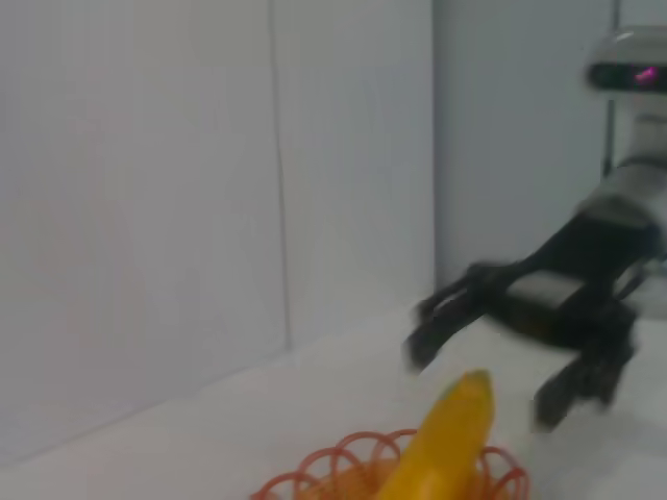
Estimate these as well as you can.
I'm checking: the basket near [354, 470] further than 80 cm from the camera?
1: No 2: Yes
=> 1
is the surface at [19, 251] closer than 23 cm to the camera
1: Yes 2: No
=> 2
How far does the camera sit from the surface at [590, 165]?
1: 85.7 cm 2: 140.3 cm
=> 1
depth of the surface at [538, 167]
1: 394.0 cm 2: 42.8 cm 3: 188.0 cm 4: 89.7 cm
=> 4
